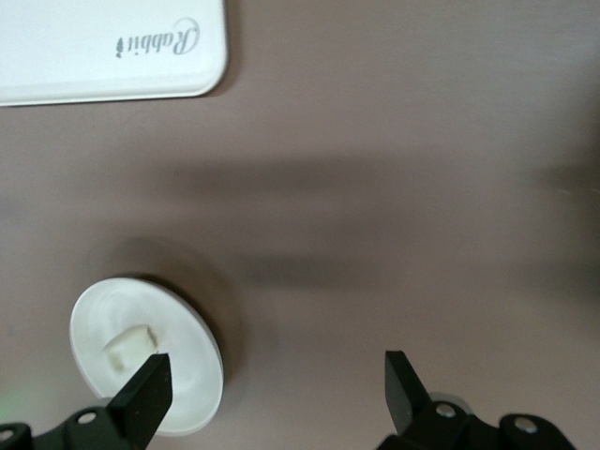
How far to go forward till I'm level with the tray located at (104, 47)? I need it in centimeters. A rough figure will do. ~19 cm
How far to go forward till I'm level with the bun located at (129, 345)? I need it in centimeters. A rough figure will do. ~25 cm
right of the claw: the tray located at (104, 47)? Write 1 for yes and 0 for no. 0
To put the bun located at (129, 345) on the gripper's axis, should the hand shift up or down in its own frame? down
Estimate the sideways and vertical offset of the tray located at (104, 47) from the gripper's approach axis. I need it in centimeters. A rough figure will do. 17 cm to the left; 20 cm up
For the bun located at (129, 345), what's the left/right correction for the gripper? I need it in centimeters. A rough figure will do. 19 cm to the left
